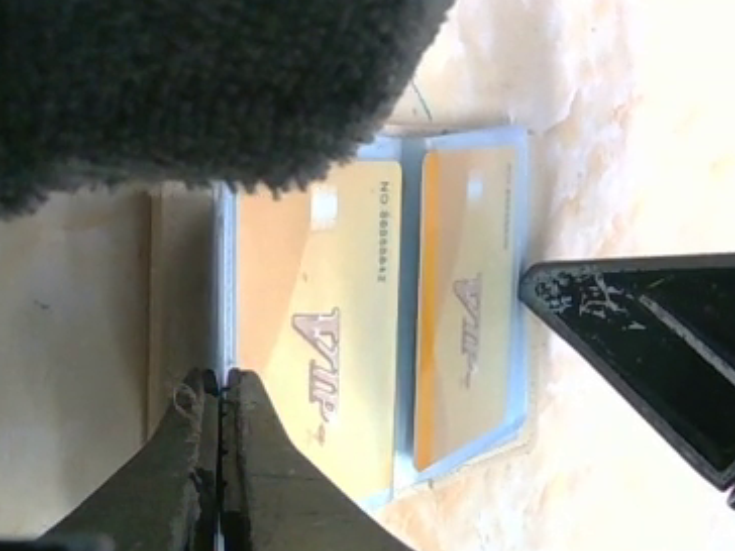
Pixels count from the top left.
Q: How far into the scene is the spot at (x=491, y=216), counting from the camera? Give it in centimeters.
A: I'd say 25.8 cm.
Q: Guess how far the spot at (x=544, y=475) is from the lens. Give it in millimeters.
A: Around 323 mm.
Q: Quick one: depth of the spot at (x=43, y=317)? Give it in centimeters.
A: Maybe 15.9 cm.
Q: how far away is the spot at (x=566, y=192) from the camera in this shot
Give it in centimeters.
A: Maybe 31.5 cm.
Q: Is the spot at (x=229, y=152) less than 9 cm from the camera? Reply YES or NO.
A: YES
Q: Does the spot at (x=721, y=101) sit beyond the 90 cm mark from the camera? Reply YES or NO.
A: NO
